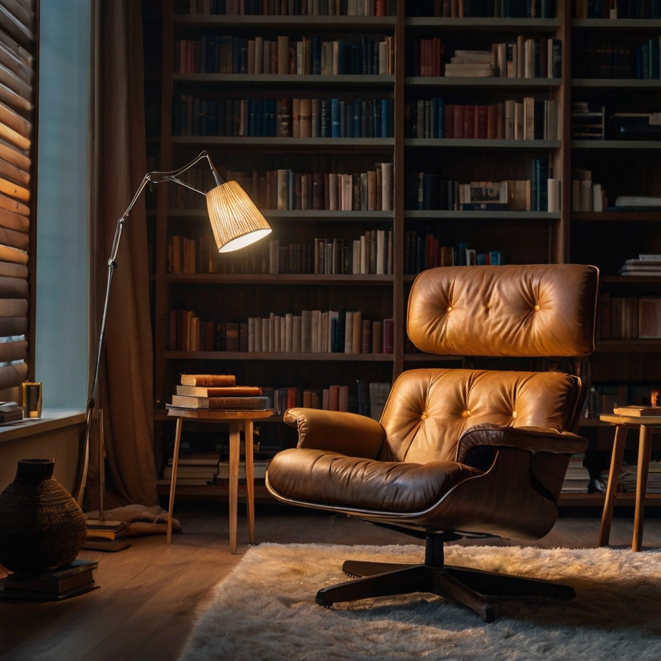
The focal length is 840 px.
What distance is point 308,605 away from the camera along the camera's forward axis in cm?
228

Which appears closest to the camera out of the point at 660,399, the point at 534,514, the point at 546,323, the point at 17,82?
the point at 534,514

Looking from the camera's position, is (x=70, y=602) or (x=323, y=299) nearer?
(x=70, y=602)

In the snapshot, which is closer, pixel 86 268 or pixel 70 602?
pixel 70 602

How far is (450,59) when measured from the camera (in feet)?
13.6

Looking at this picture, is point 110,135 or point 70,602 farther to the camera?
point 110,135

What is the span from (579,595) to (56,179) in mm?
2623

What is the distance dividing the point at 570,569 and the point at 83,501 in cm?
197

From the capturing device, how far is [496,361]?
4.14m

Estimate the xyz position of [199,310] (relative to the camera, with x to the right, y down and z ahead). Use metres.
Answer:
(-0.66, -0.10, 4.23)

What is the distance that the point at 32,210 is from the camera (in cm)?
330

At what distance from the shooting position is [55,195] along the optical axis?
3576 millimetres

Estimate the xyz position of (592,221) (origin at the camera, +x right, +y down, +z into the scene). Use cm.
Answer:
(125, -52, 400)

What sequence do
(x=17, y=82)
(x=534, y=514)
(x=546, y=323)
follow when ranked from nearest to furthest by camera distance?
(x=534, y=514) < (x=546, y=323) < (x=17, y=82)

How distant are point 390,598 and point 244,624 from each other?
0.49 metres

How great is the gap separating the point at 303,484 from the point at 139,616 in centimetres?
55

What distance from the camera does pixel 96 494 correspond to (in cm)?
357

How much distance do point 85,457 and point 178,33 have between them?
2198mm

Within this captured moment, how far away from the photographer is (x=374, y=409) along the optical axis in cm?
392

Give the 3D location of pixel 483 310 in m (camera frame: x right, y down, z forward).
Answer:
(0.50, -0.06, 2.77)

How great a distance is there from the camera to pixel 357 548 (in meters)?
3.04

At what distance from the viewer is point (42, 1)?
354 cm

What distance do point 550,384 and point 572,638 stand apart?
31.0 inches
